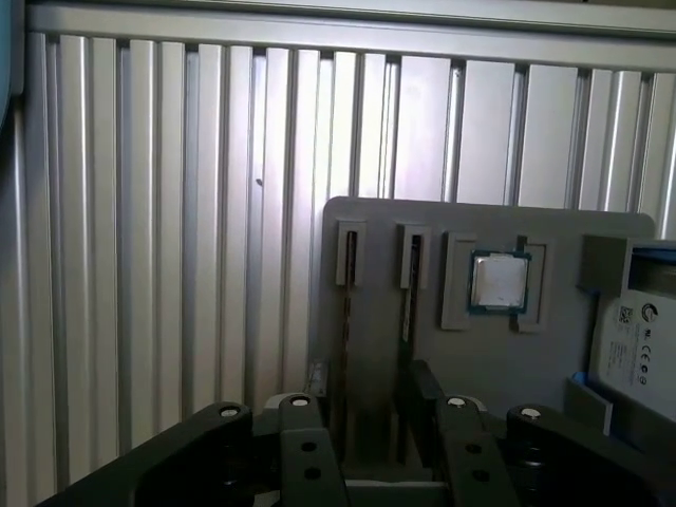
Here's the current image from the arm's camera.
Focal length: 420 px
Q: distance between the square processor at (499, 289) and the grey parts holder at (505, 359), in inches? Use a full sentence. The segment joining the square processor at (499, 289) and the grey parts holder at (505, 359) has a length of 2.0 inches.
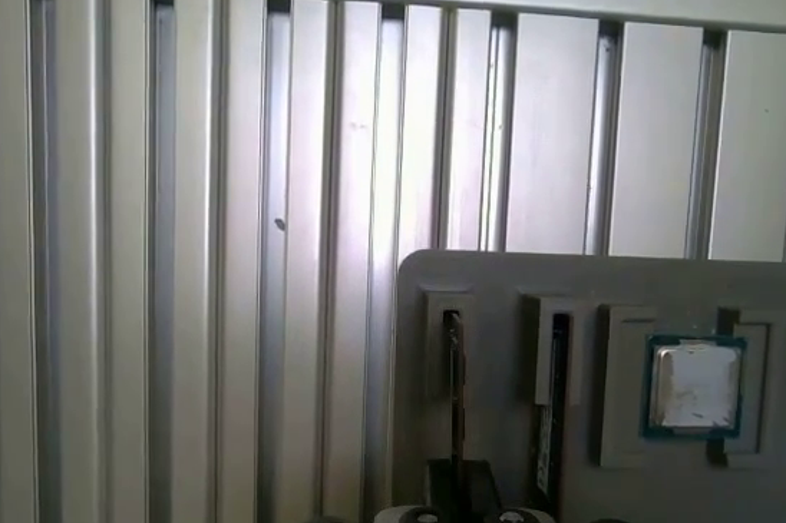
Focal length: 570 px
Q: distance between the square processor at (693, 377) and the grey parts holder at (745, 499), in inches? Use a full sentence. The segment joining the square processor at (693, 377) and the grey parts holder at (745, 499) has a length of 2.3 inches.
